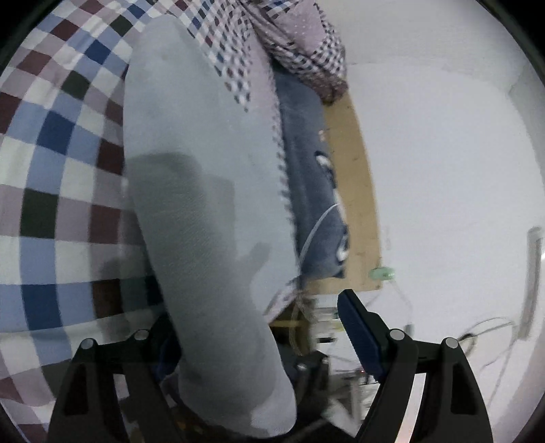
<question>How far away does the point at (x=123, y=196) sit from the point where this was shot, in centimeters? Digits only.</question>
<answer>14.2</answer>
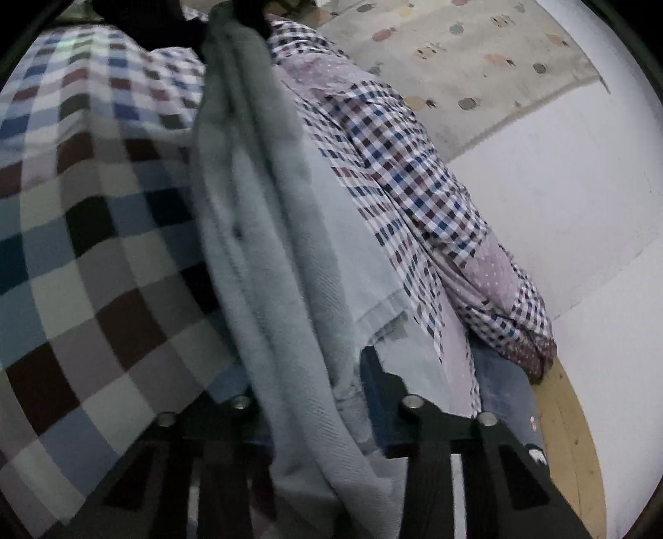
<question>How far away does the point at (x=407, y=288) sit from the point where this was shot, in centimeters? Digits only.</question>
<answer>45.8</answer>
